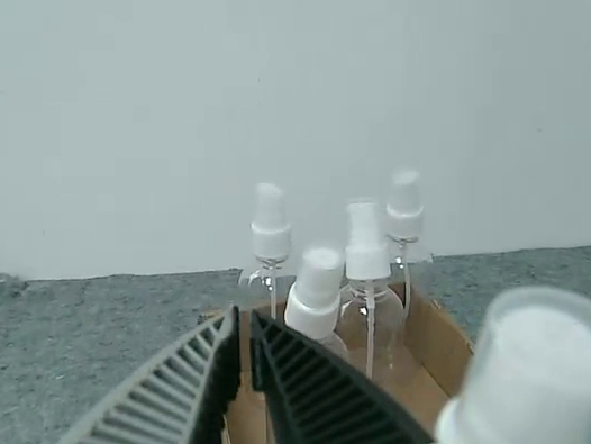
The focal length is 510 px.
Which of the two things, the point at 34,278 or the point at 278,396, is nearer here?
the point at 278,396

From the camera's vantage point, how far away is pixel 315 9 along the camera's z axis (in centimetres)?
47.1

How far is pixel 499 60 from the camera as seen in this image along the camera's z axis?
0.50 metres

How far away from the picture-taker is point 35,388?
0.40m

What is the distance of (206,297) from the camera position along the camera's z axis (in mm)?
524

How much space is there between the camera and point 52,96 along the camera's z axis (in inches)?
19.06

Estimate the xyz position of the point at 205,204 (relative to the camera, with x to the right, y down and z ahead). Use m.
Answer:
(-0.100, -0.020, 0.557)

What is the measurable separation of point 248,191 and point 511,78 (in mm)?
292

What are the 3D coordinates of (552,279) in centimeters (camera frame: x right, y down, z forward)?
(28.3, 6.3, 56.1)

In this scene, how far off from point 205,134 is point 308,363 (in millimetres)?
439

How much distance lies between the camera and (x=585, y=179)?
1.906 feet

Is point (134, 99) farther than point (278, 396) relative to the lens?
Yes

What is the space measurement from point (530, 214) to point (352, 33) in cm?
30.5

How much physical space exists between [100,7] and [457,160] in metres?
0.39

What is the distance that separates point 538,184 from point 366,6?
0.28 meters

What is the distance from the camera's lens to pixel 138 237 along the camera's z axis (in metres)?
0.56

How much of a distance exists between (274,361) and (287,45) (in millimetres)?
425

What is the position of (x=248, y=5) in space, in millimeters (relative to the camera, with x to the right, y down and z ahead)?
(-42, -196, 464)

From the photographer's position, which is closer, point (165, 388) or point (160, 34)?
point (165, 388)

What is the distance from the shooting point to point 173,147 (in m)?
0.52

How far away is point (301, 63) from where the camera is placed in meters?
0.49
